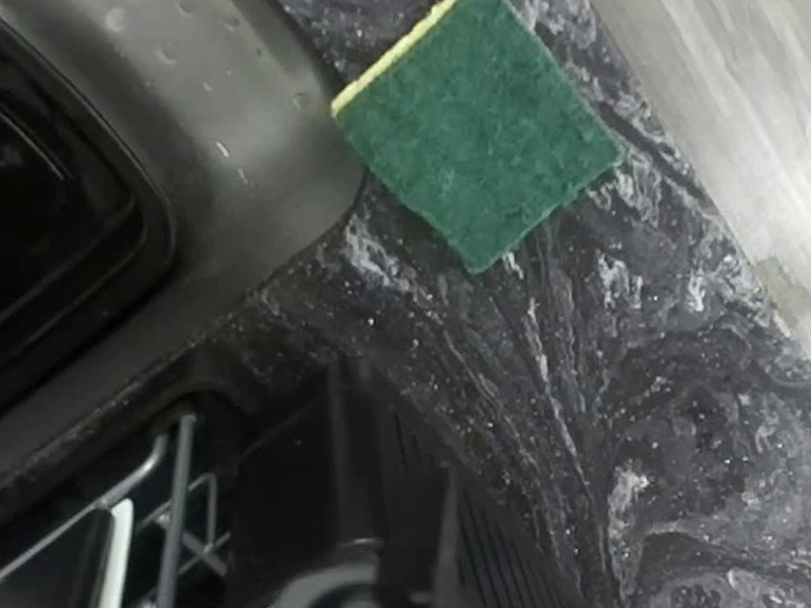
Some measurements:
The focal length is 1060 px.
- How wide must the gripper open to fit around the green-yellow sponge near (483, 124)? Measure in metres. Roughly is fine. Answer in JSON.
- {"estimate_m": 0.07}
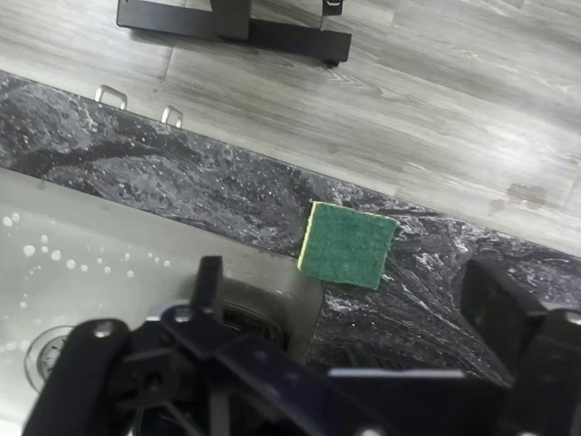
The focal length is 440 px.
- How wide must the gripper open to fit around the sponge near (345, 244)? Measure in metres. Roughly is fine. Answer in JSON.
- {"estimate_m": 0.08}
